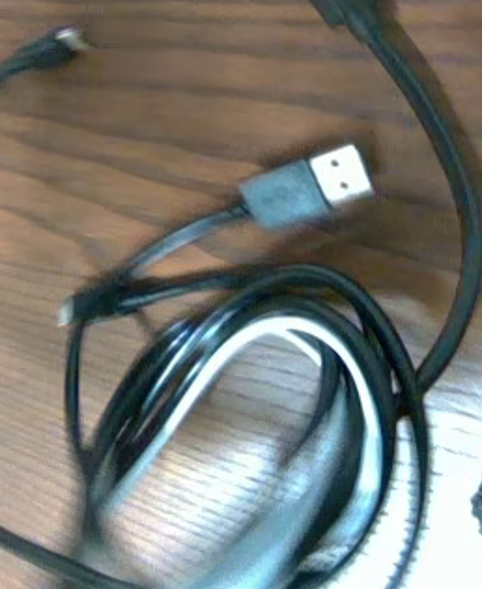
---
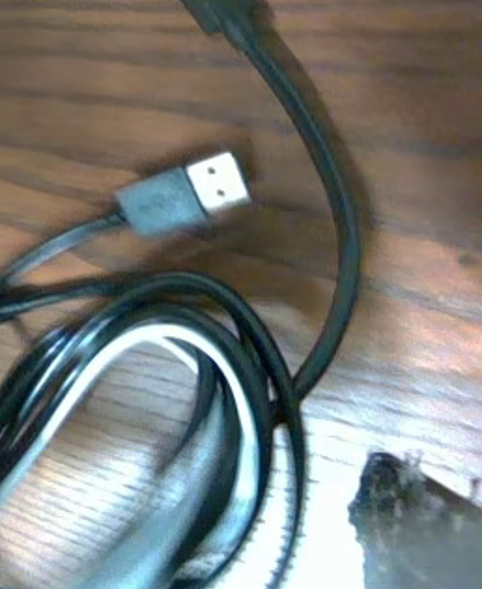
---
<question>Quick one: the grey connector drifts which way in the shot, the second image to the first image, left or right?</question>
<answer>Right</answer>
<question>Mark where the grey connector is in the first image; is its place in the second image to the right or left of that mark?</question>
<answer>Left</answer>
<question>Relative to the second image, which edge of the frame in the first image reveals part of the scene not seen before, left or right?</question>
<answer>Left</answer>
